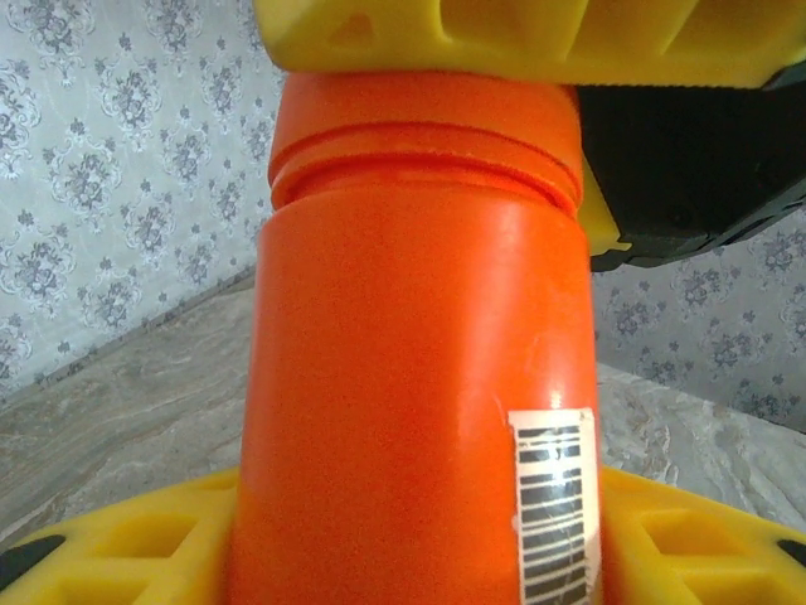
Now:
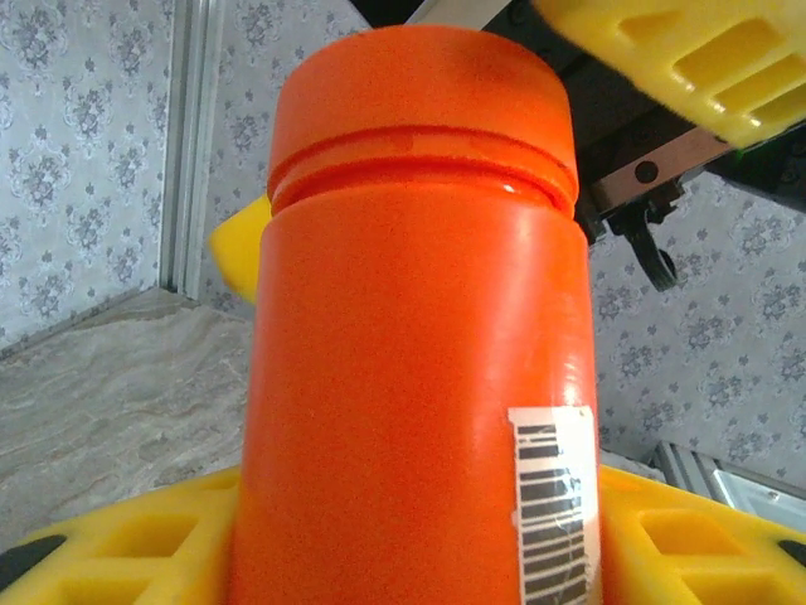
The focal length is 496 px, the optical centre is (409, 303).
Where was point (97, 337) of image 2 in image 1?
[240, 301]
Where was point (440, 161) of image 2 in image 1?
moved
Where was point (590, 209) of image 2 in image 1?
moved
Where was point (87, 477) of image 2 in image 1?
[236, 425]
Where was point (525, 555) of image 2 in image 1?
moved
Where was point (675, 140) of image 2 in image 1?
out of view
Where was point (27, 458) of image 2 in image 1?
[188, 406]
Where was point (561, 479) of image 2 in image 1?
moved
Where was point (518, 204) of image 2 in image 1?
moved
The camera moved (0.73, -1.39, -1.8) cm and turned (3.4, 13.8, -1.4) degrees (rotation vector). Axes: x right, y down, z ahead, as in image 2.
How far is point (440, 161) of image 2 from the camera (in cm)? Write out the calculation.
In image 1: it moved, so can't triangulate
Depth ≈ 6.4 cm
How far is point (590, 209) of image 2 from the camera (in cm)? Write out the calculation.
In image 1: it moved, so can't triangulate
Depth ≈ 14.0 cm
